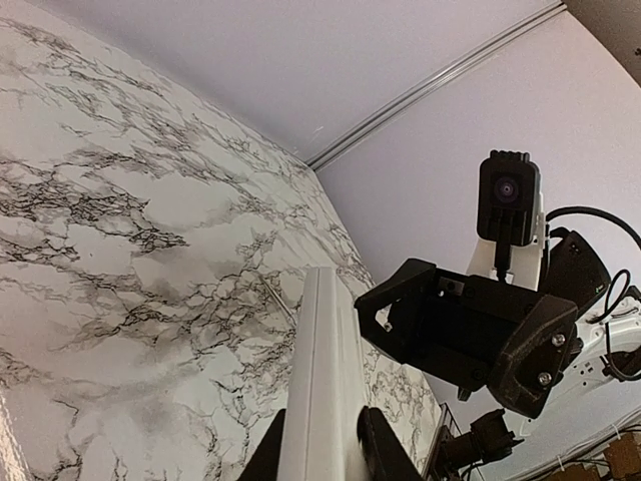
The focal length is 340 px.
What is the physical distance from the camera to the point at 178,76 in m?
0.486

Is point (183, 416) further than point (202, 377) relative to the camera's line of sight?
No

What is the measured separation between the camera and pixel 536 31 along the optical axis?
0.726 meters

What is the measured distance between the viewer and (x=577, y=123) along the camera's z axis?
26.23 inches

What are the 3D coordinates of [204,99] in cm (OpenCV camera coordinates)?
(-21.6, -26.3, 53.6)

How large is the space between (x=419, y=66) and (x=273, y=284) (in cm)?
69.4

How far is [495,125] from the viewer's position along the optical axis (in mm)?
761

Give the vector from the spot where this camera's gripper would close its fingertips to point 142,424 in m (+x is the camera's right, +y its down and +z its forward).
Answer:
(-0.114, 0.055, 0.074)

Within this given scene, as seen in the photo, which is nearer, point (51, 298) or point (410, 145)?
point (51, 298)

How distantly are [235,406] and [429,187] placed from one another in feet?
2.353

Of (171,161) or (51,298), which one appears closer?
(51,298)

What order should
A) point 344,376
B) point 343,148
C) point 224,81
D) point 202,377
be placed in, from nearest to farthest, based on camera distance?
point 344,376
point 202,377
point 224,81
point 343,148

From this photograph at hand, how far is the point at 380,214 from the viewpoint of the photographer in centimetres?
86.1

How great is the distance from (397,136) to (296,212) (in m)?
0.426

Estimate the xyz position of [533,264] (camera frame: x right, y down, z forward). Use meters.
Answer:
(0.132, 0.010, 0.189)

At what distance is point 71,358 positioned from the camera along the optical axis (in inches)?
5.94

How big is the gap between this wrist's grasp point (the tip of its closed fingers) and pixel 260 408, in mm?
197

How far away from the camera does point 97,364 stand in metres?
0.164

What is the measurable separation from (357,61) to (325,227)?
1.230ft

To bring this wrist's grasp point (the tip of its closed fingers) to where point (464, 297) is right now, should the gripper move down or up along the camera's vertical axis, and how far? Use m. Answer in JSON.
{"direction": "up", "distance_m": 0.023}

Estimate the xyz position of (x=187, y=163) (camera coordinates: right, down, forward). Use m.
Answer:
(-0.169, -0.102, 0.381)

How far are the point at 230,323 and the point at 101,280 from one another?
0.128m

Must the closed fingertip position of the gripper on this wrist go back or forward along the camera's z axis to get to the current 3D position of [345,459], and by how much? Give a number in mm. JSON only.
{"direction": "back", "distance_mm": 33}

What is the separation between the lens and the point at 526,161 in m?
0.165

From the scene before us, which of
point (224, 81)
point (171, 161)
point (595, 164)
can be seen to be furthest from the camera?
point (595, 164)

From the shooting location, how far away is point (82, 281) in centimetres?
18.5

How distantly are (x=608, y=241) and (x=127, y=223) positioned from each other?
90.3cm
